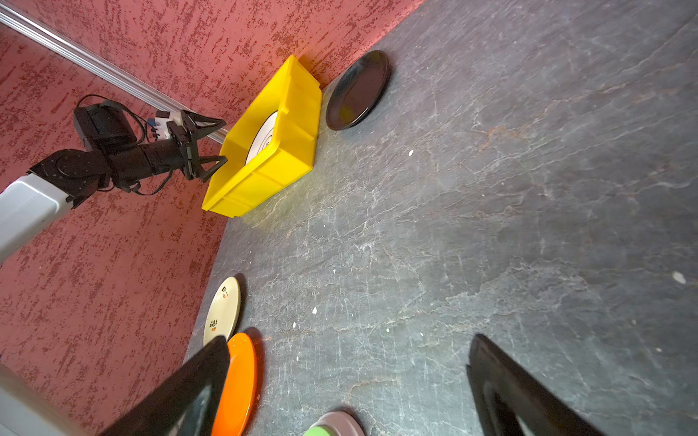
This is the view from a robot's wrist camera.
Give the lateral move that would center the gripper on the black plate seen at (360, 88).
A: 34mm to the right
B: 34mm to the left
A: 34mm to the right
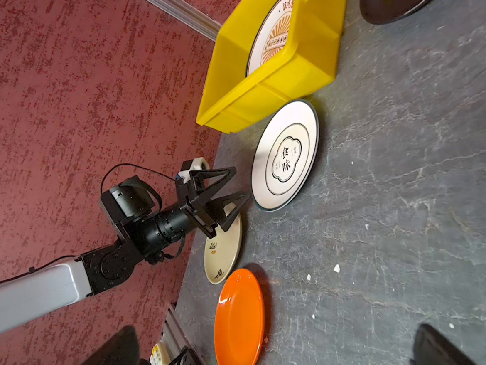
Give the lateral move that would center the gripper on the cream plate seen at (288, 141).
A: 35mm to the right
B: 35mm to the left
A: 35mm to the right
